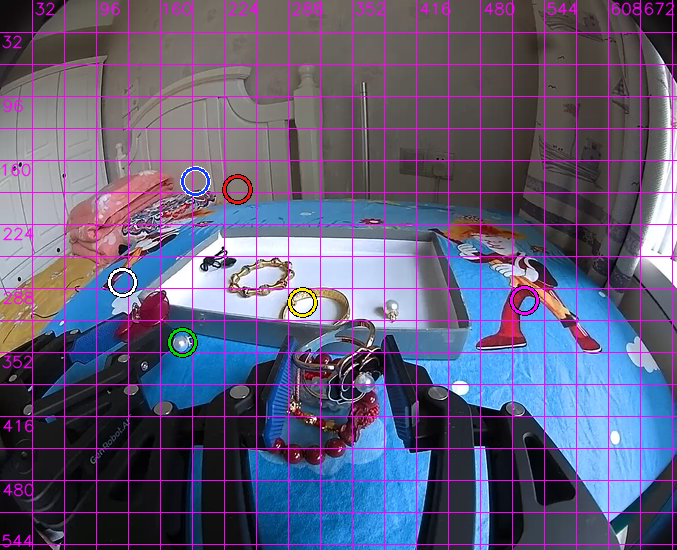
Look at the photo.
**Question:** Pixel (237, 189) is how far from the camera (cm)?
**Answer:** ~99.1 centimetres

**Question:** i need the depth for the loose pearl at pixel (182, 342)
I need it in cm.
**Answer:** ~18.8 centimetres

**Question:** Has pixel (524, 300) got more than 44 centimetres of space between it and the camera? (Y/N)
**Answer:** N

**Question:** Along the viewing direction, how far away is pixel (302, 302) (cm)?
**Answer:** ~24.0 centimetres

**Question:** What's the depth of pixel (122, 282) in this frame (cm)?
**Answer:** ~29.4 centimetres

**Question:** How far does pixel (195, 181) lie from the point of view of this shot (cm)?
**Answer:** ~104.0 centimetres

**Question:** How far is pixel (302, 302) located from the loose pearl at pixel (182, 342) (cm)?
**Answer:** ~11.6 centimetres

